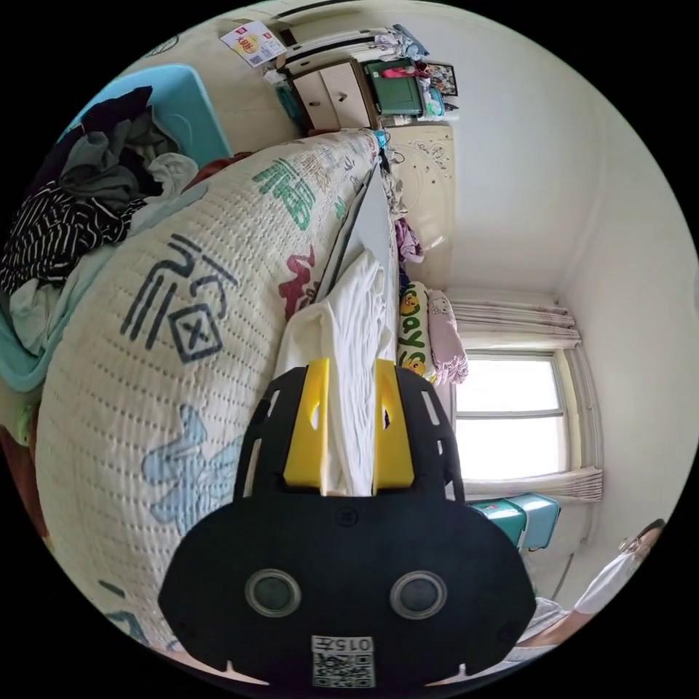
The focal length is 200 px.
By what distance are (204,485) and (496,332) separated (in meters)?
2.745

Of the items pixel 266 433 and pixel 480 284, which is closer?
pixel 266 433

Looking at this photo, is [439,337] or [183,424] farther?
[439,337]

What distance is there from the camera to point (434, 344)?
1.652m

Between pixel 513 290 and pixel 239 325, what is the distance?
3.374m

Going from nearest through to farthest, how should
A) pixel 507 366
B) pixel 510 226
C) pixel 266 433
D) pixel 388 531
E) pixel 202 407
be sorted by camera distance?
pixel 388 531 < pixel 266 433 < pixel 202 407 < pixel 510 226 < pixel 507 366

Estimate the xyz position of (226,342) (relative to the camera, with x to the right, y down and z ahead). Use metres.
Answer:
(-0.087, -0.009, 0.126)

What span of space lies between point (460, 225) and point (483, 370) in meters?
1.790

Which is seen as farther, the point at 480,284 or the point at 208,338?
the point at 480,284

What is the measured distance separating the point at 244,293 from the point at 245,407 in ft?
0.289

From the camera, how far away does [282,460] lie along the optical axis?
65 mm

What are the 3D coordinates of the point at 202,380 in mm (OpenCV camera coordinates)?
(-92, 15, 106)

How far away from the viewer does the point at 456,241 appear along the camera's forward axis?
2034mm

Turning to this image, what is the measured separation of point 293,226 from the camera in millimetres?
206

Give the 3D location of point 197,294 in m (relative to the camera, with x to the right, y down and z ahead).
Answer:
(-0.099, -0.040, 0.106)

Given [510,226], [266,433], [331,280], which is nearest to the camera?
[266,433]

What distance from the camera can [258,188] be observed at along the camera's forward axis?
0.514ft

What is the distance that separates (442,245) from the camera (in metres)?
2.110

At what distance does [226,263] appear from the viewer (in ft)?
0.415

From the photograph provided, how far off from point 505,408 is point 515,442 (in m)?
0.435

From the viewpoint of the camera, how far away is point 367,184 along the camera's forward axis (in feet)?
1.863

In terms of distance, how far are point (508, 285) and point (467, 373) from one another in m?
1.753

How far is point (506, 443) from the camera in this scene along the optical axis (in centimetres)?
181.4
